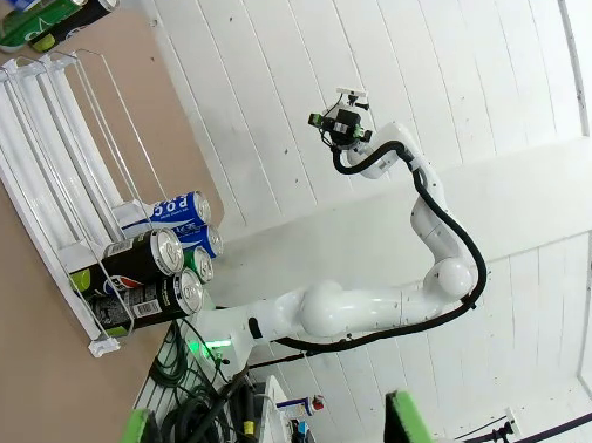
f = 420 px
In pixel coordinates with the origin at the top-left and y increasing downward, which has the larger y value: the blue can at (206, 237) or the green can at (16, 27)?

the blue can

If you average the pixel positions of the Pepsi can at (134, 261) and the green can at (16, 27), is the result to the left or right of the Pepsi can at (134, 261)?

left

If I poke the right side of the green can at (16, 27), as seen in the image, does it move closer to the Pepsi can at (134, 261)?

no

